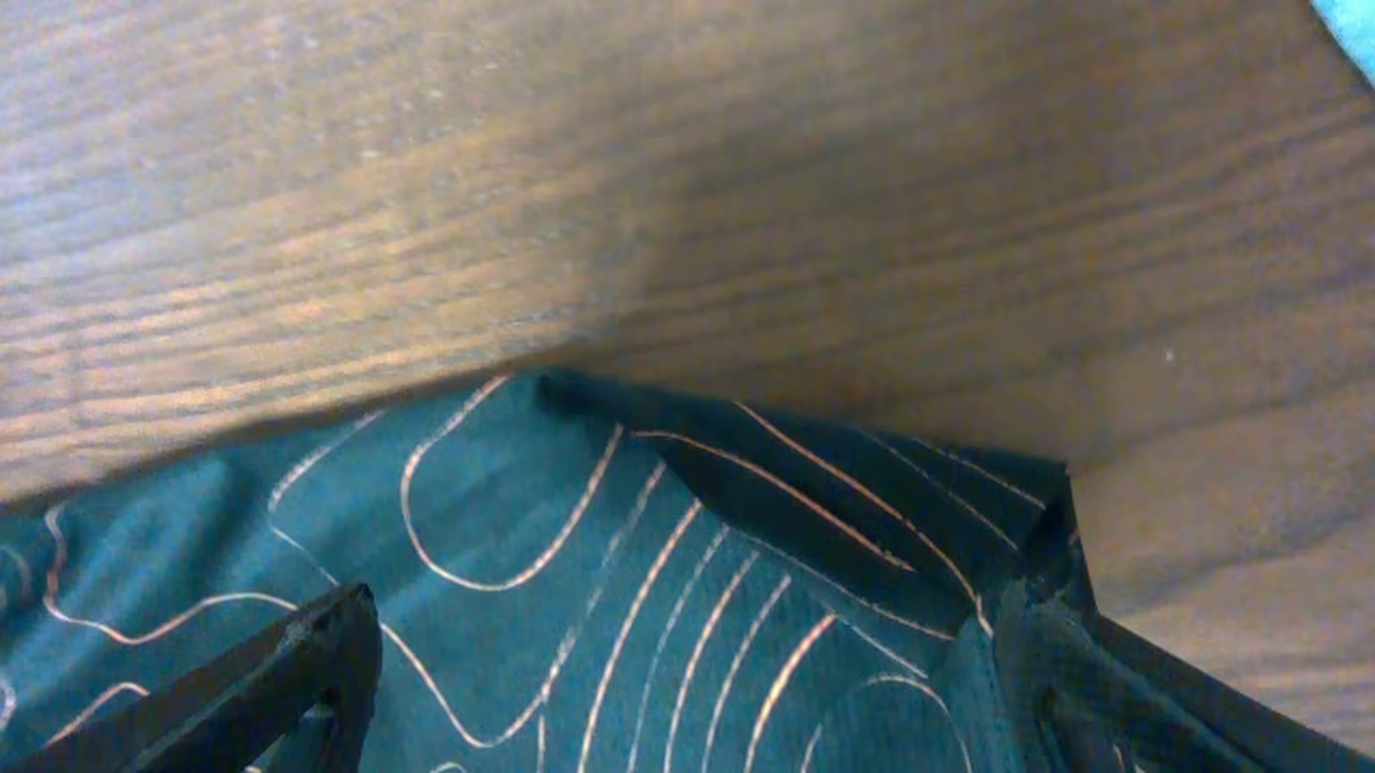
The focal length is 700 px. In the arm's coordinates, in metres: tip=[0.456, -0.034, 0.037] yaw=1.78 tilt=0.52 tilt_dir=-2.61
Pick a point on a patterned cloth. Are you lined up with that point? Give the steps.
Patterned cloth: pixel (699, 582)
Going straight down, the gripper lands at: (722, 572)
Error right in the image ≈ -0.005 m
Error up in the image ≈ -0.003 m
Image right, in the arm's axes = (cos(yaw), sin(yaw)) = (cos(1.78), sin(1.78)) = (-0.208, 0.978)
Image up, in the arm's axes = (-sin(yaw), cos(yaw)) = (-0.978, -0.208)
Move = error right · image right + error up · image up = -0.005 · (-0.208, 0.978) + (-0.003) · (-0.978, -0.208) = (0.004, -0.004) m
New position = tip + move = (0.456, -0.034) + (0.004, -0.004) = (0.460, -0.038) m
Length of the move = √(0.004² + (-0.004)²) = 0.006 m
Lined up (within 0.02 m)? 0.006 < 0.02, so yes
